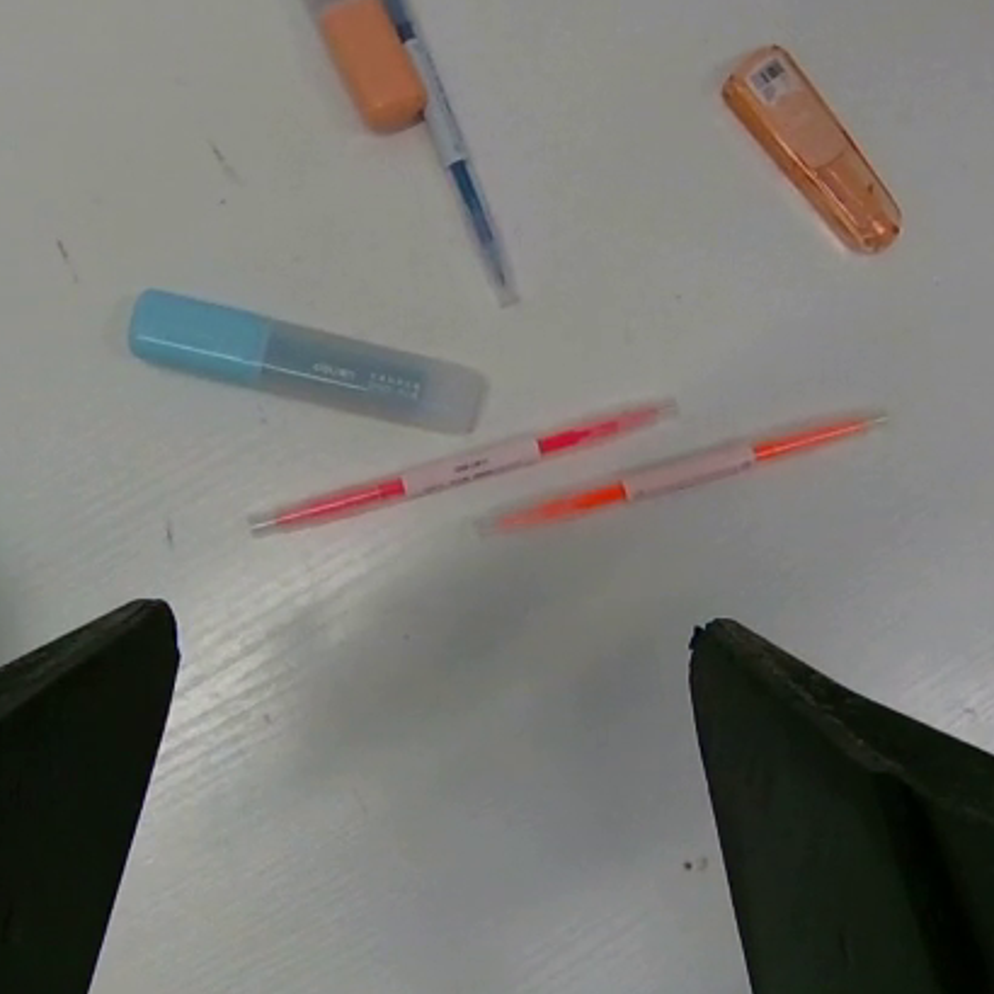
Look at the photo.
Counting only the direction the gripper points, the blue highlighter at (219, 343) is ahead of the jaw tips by 16 centimetres.
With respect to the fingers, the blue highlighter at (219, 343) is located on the left.
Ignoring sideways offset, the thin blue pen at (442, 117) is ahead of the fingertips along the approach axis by 25 centimetres.
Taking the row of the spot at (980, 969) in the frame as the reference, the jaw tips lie above it.
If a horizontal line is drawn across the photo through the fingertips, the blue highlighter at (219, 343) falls above it.
